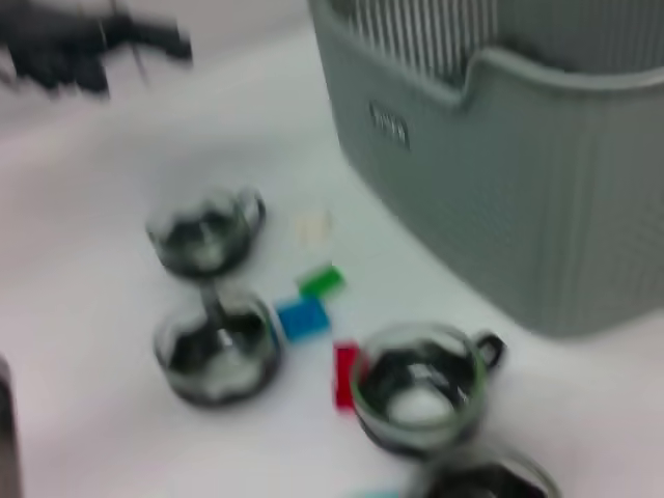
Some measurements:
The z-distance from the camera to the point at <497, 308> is 434mm.
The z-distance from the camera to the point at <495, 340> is 390mm.
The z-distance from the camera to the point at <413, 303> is 452mm.
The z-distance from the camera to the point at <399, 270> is 478mm.
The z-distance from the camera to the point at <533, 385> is 387mm.
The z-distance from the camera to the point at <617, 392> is 374mm.
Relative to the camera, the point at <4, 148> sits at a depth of 743mm.
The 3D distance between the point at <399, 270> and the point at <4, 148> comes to 529mm.
